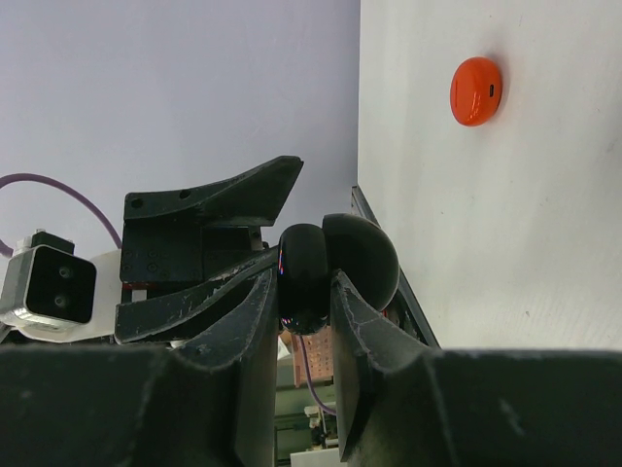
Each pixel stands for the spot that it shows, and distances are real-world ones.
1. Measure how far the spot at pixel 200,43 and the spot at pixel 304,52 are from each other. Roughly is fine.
19 cm
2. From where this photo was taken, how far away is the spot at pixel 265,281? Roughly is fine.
13 cm
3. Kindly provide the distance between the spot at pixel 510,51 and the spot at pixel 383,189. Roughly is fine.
37 cm
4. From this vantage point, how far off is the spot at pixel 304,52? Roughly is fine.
71 cm
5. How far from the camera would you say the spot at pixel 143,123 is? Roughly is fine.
75 cm
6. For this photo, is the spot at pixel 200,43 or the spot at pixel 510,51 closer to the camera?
the spot at pixel 510,51
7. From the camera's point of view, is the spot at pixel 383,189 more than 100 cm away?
no
